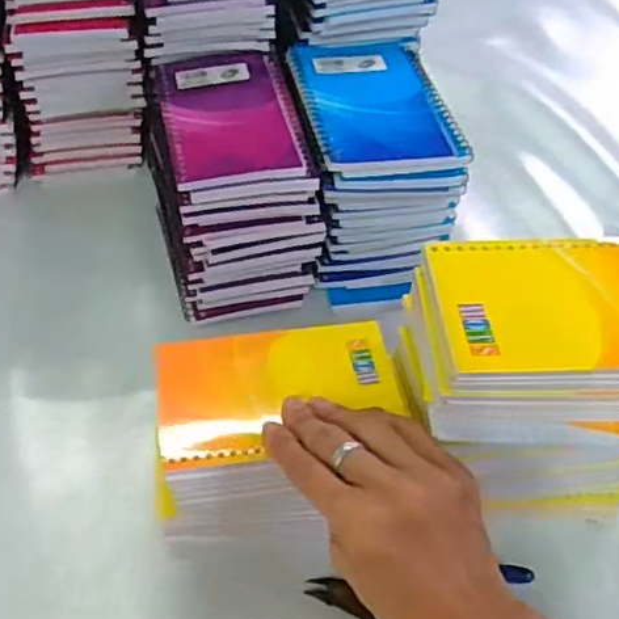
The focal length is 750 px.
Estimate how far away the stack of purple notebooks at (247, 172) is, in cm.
53.4
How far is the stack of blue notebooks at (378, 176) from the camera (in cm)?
53.9
